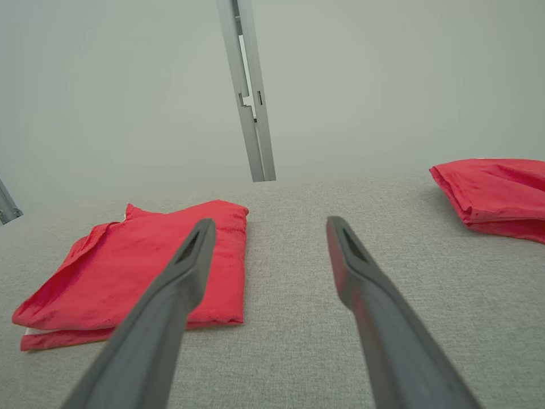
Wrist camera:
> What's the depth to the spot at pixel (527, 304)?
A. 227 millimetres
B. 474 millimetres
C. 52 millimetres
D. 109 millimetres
A
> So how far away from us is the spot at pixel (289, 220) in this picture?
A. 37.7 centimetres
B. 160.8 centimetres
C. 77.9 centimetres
A
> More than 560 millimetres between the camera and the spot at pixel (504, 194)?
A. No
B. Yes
A
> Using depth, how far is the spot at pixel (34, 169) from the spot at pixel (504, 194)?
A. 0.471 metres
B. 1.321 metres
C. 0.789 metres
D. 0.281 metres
B
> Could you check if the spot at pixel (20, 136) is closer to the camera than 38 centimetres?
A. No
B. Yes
A
